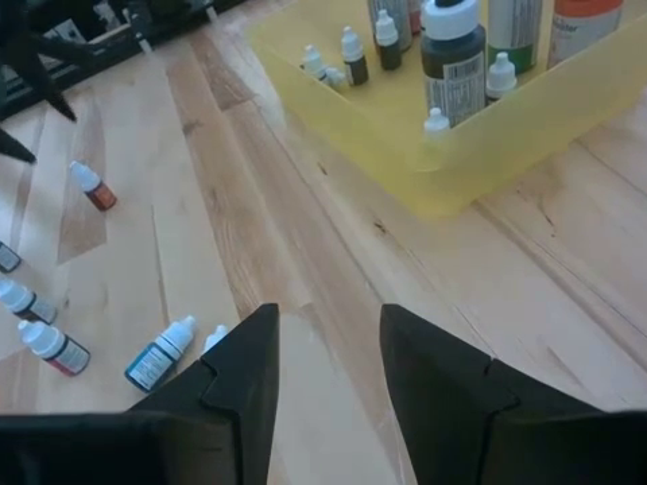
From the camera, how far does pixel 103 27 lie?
2.174 ft

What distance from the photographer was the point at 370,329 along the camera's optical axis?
23.3 centimetres

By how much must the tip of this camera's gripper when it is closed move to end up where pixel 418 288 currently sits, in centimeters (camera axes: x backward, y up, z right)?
(-13.2, -0.6, 4.9)

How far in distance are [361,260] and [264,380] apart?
0.188m

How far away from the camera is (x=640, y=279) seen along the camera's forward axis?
21.5cm

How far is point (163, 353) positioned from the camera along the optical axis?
239 millimetres

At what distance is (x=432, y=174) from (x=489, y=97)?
8.9 centimetres

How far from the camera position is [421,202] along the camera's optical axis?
0.258m

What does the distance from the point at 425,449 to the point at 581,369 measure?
14.7cm

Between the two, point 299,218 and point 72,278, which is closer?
point 299,218

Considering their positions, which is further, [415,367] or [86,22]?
[86,22]

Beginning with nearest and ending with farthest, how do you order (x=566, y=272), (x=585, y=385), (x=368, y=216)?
1. (x=585, y=385)
2. (x=566, y=272)
3. (x=368, y=216)

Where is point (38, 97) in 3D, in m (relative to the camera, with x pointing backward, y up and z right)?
(-0.615, 0.215, -0.422)

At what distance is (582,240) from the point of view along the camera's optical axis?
23.6 centimetres

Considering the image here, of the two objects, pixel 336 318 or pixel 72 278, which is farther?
pixel 72 278

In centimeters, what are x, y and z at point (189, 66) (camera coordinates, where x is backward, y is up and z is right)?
(-54.0, 22.2, -16.9)

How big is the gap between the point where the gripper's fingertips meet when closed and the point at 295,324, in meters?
0.141

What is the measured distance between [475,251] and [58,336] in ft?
0.807

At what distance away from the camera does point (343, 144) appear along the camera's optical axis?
322mm

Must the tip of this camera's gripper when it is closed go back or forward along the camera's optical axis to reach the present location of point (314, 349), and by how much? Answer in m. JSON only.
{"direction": "forward", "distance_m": 0.123}

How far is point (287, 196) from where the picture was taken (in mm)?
323

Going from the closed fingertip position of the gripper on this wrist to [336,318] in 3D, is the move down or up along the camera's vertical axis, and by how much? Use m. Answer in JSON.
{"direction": "down", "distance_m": 0.023}

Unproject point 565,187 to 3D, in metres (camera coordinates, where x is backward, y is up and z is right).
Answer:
(-0.262, 0.031, 0.138)

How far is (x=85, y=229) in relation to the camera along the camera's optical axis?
1.199ft

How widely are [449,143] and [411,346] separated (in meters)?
0.161

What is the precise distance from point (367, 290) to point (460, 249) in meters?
0.057

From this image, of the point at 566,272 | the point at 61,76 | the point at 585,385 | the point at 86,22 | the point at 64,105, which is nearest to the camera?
the point at 585,385
